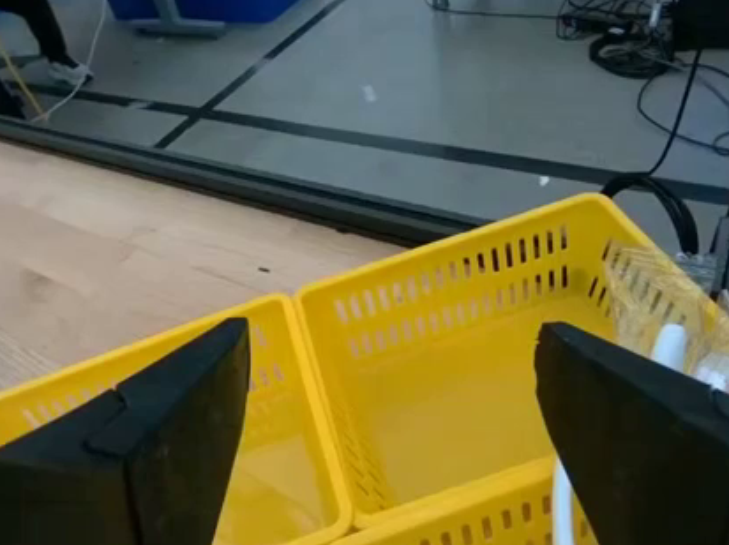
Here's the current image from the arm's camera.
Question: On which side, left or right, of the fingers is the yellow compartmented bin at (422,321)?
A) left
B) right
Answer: B

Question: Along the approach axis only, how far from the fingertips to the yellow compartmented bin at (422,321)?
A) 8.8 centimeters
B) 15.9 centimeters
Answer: B

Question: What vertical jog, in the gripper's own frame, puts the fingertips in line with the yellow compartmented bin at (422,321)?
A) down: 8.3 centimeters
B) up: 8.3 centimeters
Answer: A

